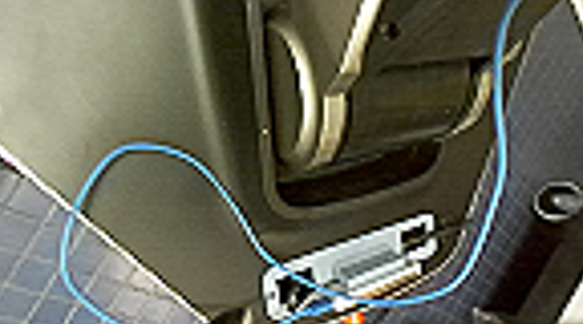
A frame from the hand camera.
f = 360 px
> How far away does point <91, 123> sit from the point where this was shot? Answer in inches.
10.1 in
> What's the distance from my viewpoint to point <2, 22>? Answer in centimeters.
23.2 cm
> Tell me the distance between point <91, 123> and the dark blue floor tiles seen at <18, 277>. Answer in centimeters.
42.8 cm
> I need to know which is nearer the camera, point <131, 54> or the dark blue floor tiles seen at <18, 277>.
Point <131, 54>
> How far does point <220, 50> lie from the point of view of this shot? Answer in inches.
11.1 in
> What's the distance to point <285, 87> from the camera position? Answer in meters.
0.261 m
